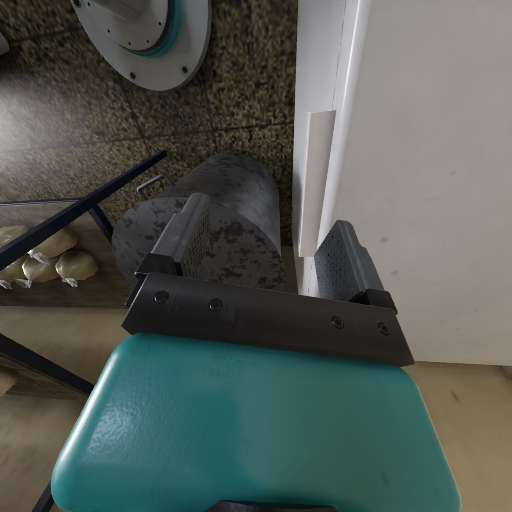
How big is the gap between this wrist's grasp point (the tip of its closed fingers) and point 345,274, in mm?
57

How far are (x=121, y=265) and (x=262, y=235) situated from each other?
52.1cm

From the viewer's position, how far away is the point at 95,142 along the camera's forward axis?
1.06 metres

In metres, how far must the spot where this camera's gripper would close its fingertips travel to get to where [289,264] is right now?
1.13

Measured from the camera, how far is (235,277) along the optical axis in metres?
0.62

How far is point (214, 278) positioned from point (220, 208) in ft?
0.82

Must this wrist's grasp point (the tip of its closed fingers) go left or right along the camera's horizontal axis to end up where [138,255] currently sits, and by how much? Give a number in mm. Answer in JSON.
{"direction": "left", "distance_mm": 391}

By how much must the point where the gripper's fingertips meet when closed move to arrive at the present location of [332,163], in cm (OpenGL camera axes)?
(10.0, 11.2, -13.4)

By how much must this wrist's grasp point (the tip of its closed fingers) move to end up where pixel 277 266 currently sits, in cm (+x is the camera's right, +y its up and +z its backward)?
(6.0, -5.2, -46.7)

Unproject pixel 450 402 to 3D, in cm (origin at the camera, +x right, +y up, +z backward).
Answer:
(65.5, -49.3, -62.6)

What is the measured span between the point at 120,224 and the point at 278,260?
1.589 feet

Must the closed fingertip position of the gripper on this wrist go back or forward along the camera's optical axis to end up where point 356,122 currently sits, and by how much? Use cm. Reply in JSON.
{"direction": "forward", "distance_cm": 9.7}

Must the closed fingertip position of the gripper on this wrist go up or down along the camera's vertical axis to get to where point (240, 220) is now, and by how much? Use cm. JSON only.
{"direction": "up", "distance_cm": 7.8}

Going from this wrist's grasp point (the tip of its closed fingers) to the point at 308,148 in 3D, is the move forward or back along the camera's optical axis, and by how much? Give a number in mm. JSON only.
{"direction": "forward", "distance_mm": 135}

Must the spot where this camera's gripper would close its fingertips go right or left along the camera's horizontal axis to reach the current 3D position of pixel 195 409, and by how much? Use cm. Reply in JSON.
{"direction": "left", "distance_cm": 2.3}

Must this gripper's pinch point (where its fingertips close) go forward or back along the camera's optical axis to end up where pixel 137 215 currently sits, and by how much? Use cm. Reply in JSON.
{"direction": "forward", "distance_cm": 39.3}

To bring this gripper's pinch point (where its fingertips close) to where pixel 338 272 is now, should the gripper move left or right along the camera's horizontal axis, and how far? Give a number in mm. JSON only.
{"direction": "right", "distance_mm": 39}

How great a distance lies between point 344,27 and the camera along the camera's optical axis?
0.670ft

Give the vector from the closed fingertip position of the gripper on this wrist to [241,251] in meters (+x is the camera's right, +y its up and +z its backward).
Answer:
(-0.052, -0.005, -0.428)

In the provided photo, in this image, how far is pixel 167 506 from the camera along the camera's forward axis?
37 mm
